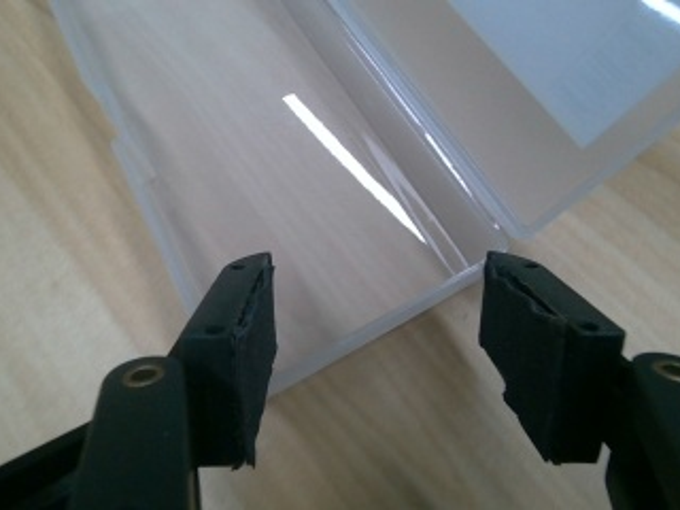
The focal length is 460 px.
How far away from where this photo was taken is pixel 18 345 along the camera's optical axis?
116mm

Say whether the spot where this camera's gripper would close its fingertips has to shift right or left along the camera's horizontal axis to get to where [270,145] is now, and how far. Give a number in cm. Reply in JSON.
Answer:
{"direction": "left", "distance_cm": 3.0}

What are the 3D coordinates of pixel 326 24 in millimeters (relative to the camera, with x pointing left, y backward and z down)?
(5, -160, -80)

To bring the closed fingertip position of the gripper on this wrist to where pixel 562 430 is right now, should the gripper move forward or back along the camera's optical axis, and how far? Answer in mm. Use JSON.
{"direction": "back", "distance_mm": 43}

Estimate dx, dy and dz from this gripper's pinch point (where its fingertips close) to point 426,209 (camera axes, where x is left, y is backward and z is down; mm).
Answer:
(-14, -7, -18)

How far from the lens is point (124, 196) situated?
13.3 centimetres

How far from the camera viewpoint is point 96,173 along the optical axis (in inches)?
5.35

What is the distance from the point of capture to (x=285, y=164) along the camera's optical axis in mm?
138

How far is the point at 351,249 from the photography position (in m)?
0.13

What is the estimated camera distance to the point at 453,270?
0.11 meters

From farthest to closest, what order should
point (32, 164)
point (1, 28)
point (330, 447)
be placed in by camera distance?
point (1, 28), point (32, 164), point (330, 447)

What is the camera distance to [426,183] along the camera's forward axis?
0.12 meters

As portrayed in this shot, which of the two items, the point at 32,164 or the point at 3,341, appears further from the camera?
the point at 32,164

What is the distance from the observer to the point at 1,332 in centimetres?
11.8

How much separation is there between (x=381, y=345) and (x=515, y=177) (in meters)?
0.06

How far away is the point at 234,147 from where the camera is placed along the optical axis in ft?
0.46

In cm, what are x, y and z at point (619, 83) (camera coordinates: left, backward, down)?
(-8.8, -14.4, -5.4)

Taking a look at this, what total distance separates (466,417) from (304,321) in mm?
45

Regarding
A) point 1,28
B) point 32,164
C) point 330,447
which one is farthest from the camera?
point 1,28

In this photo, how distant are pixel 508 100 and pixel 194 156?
0.320 feet

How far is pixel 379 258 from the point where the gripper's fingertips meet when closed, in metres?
0.01

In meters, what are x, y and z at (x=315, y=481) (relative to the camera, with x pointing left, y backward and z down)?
(0.006, -0.105, 0.052)

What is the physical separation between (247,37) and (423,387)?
0.417 feet

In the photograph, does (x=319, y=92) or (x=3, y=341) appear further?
(x=319, y=92)

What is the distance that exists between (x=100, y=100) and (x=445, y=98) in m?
0.11

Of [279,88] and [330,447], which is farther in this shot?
[279,88]

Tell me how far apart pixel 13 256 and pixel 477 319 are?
0.13 meters
